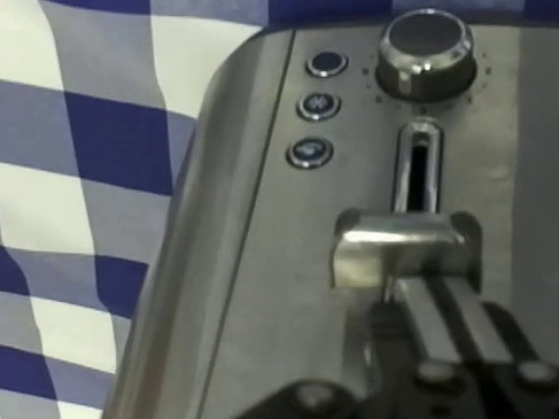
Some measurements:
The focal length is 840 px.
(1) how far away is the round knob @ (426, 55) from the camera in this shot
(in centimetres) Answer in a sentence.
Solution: That's 21.4 centimeters.
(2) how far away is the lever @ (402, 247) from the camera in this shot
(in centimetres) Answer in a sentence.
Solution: That's 16.6 centimeters.
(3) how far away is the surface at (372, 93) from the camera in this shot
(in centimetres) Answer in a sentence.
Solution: That's 22.4 centimeters.
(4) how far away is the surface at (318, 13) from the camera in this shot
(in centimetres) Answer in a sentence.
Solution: That's 27.9 centimeters.
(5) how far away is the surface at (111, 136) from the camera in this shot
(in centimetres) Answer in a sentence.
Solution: That's 33.3 centimeters.
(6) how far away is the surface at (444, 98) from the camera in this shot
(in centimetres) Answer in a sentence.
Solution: That's 21.7 centimeters.
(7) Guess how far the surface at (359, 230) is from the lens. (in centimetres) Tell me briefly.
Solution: About 16.9 centimeters from the camera.
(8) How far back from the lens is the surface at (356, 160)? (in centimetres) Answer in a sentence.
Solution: I'd estimate 20.7 centimeters.
